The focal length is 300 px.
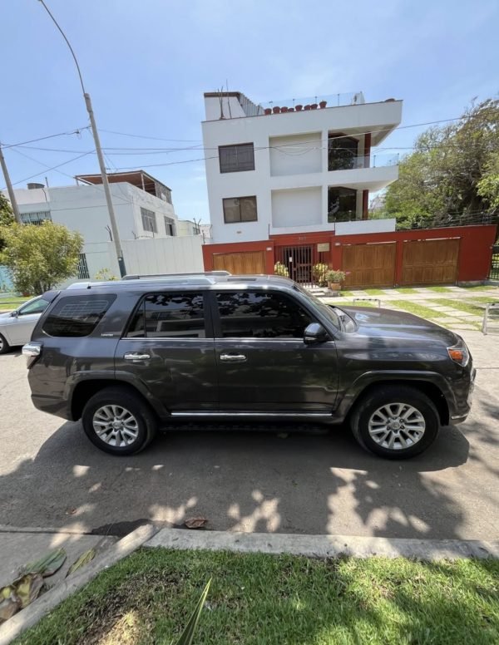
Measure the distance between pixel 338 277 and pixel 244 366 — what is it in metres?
12.6

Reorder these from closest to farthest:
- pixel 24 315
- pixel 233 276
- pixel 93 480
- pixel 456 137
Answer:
pixel 93 480
pixel 233 276
pixel 24 315
pixel 456 137

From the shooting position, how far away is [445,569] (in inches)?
71.7

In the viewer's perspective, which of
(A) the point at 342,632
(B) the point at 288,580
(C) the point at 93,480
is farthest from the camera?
(C) the point at 93,480

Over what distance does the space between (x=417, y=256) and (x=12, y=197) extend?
65.4 ft

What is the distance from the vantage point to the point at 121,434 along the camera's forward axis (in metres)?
3.33

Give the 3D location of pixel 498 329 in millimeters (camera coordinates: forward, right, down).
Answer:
(7512, 6149, 175)

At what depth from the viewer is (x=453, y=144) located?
2505 centimetres

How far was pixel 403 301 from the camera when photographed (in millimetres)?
11961

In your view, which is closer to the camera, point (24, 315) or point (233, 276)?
point (233, 276)

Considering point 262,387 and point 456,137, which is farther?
point 456,137

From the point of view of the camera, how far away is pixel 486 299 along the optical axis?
38.1 ft

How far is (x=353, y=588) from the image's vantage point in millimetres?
1740

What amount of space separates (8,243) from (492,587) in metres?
13.2

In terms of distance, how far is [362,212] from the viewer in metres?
20.7

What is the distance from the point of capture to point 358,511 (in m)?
2.45

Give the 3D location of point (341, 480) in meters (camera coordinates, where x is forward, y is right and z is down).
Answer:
(2.82, 0.85, 1.46)

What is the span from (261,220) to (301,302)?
17.1 m

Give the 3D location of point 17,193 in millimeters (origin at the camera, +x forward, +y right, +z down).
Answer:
(25469, -19456, -10824)

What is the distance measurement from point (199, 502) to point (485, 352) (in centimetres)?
621

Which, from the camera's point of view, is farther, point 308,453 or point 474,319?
point 474,319

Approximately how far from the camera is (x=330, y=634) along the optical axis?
1.51 meters

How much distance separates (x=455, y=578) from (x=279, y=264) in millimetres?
14670
